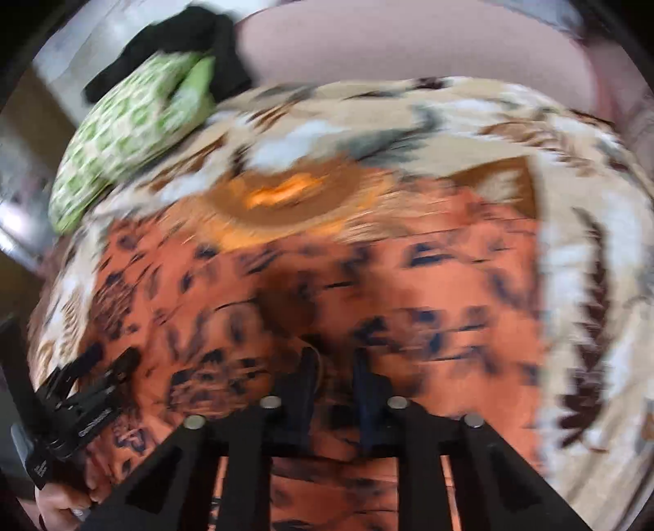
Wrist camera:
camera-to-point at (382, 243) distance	16.4 cm
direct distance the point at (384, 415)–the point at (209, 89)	51.4 cm
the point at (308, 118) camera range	26.7 cm
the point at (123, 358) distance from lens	15.7 cm
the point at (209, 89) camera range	30.4 cm
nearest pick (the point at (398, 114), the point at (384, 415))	the point at (384, 415)
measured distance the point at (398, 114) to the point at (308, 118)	11.3 cm
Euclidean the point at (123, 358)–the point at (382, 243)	23.3 cm
